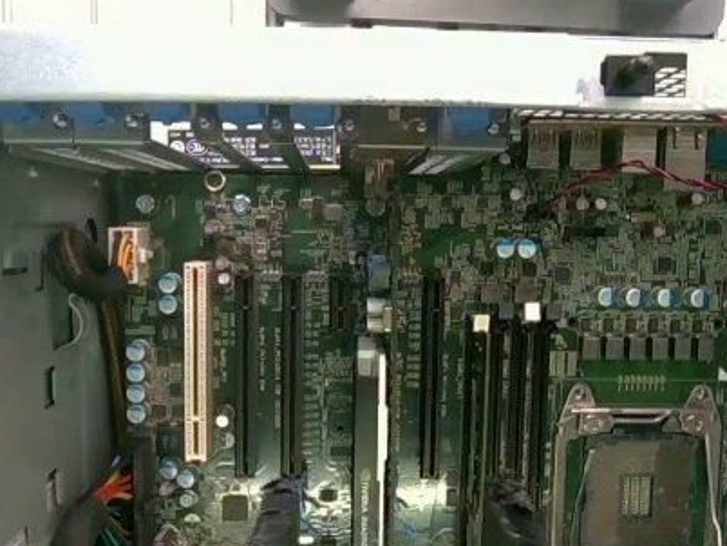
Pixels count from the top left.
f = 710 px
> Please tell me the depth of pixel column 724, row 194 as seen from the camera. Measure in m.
Estimated at 0.316 metres.
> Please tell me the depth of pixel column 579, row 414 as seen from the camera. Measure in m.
Estimated at 0.316 metres.
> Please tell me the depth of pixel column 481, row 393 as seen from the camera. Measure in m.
Estimated at 0.301 metres.
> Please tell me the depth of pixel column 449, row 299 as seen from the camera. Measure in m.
Estimated at 0.315 metres.
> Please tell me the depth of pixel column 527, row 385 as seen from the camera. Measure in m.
Estimated at 0.317 metres.
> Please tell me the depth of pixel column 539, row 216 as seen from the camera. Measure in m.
Estimated at 0.312 metres.
